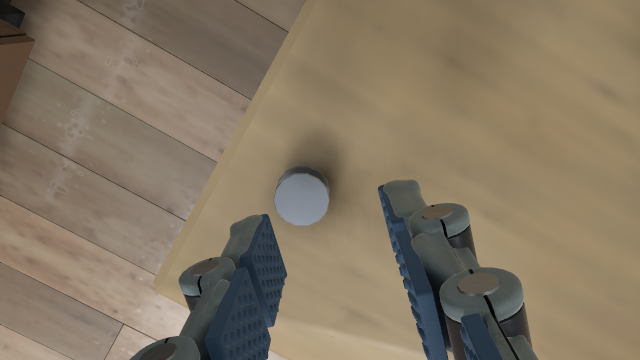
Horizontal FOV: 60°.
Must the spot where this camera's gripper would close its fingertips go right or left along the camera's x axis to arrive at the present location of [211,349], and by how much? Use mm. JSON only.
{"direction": "left", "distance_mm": 27}

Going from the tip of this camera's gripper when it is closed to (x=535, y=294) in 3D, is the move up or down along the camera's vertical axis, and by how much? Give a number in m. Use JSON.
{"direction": "down", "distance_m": 0.025}

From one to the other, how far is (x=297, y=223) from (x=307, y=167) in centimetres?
2.3

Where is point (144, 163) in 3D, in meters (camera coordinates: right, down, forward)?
(-0.340, -0.032, 1.064)

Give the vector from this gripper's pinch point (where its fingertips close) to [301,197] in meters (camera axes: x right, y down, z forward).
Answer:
(-0.011, -0.017, 0.045)

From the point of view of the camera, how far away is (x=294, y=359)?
25.0cm

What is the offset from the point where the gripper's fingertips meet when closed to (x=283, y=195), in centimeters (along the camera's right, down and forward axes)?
(-1.8, -1.8, 4.5)

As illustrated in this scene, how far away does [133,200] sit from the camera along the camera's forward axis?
108.7 centimetres

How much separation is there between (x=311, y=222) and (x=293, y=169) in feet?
0.075

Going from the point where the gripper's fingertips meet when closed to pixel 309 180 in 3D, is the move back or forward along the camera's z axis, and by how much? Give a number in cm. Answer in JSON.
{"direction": "forward", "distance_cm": 4.3}

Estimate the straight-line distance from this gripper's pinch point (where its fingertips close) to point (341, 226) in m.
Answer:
0.062

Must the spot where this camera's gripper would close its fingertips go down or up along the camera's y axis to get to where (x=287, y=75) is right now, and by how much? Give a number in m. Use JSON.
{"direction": "up", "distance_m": 0.064}

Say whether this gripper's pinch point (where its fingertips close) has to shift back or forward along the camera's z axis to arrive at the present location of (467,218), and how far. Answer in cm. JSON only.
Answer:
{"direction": "back", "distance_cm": 2.6}

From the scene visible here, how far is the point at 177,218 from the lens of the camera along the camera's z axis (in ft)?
3.597

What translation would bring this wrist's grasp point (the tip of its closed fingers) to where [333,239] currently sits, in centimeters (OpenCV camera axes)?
(0.2, 0.1, 6.3)

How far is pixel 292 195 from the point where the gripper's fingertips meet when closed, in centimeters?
5.0

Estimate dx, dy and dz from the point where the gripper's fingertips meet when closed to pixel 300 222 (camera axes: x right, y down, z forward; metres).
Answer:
(-0.011, -0.007, 0.048)

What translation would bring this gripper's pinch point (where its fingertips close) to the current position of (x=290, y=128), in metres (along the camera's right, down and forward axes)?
(-0.015, -0.044, 0.049)

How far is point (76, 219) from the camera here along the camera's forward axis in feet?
3.620

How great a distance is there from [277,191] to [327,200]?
0.78 inches
